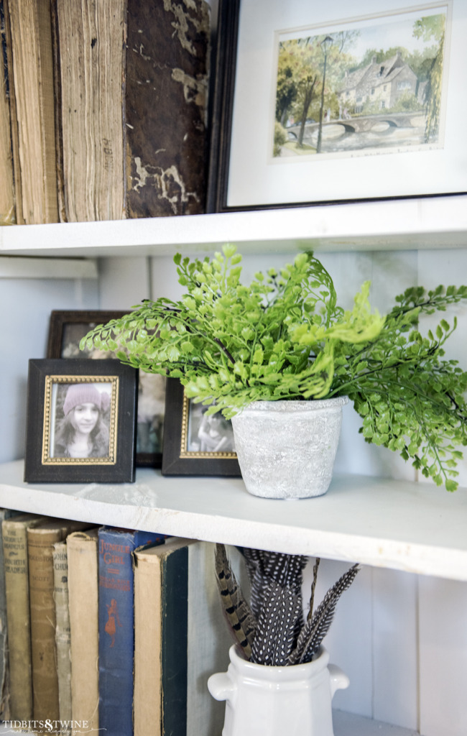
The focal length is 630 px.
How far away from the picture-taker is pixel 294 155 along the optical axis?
820mm

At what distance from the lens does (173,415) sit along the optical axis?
0.89 metres

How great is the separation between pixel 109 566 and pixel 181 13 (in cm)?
76

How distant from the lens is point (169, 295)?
1.07 metres

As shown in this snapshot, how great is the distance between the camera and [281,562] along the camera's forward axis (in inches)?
28.9

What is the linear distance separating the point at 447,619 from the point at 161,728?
1.32 feet

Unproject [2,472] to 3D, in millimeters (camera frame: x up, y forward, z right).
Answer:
(-153, 919, -339)

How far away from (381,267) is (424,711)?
0.63 metres

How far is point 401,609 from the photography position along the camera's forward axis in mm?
891

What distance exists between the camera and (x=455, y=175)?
723 mm

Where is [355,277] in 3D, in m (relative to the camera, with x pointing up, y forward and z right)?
(0.13, 0.91, 0.18)

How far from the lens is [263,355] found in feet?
2.19

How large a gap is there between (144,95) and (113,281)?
36cm

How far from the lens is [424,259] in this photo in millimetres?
859

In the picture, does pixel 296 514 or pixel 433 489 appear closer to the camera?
pixel 296 514

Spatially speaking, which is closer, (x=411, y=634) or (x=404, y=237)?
(x=404, y=237)

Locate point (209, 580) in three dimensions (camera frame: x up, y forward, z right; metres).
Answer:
(-0.28, 0.82, -0.03)

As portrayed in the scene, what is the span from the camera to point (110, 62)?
81 centimetres

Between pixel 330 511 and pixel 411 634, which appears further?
pixel 411 634

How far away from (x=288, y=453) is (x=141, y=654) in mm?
315

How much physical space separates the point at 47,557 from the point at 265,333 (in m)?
0.44
